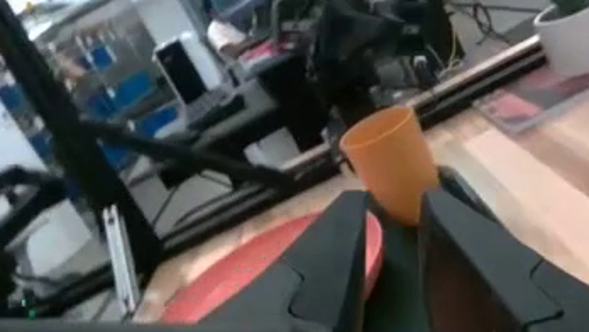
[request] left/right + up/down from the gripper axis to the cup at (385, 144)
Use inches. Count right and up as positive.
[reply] 1.2, -5.9
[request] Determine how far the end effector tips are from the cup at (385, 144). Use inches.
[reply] 16.3
